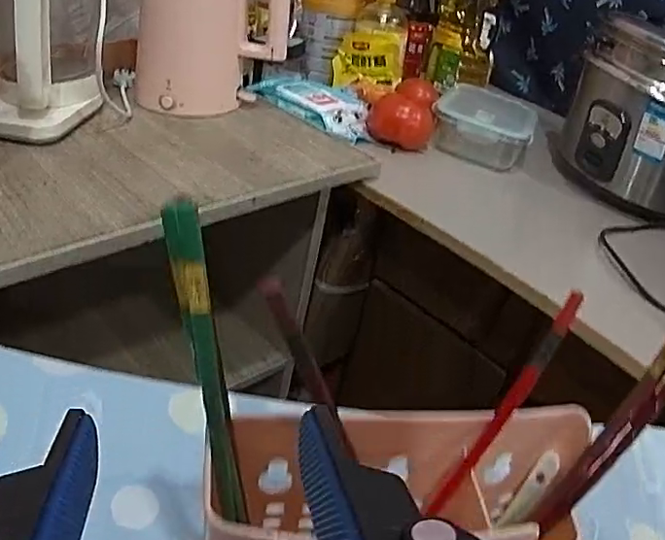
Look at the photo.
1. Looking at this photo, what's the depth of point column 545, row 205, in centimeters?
The camera sees point column 545, row 205 at a depth of 78.1 centimeters.
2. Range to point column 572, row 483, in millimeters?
Looking through the camera, point column 572, row 483 is about 278 millimeters away.
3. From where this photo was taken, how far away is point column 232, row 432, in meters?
Looking through the camera, point column 232, row 432 is about 0.244 meters away.
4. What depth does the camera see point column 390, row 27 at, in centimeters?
The distance between the lens and point column 390, row 27 is 89.0 centimeters.
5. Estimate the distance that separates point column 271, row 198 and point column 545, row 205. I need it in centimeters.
distance from point column 271, row 198 to point column 545, row 205 is roughly 39.5 centimeters
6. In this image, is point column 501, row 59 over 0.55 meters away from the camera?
yes
